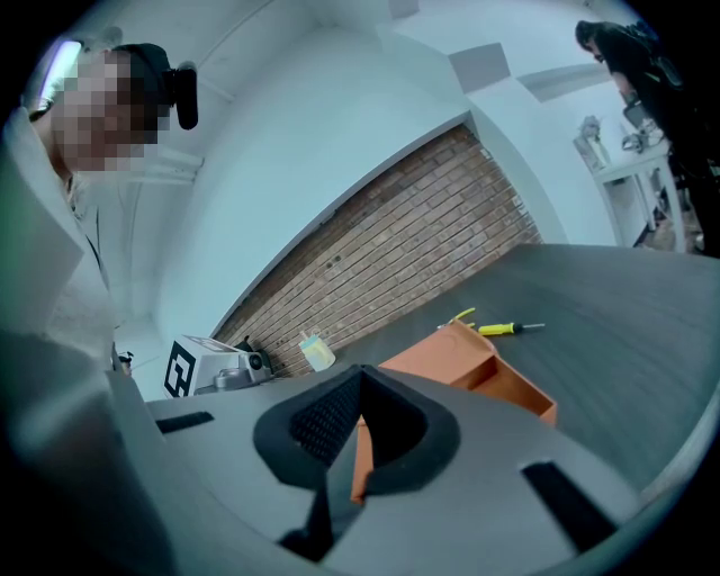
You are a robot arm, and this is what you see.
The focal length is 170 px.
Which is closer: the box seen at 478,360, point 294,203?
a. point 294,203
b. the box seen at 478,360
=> b
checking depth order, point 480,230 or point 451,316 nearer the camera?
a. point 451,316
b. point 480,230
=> a
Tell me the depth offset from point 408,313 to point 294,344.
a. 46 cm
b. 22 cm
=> a
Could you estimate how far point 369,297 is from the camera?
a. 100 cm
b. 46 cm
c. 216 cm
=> a
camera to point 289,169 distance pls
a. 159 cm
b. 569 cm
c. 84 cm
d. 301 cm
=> c
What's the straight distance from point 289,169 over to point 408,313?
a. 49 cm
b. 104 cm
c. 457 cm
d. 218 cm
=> b
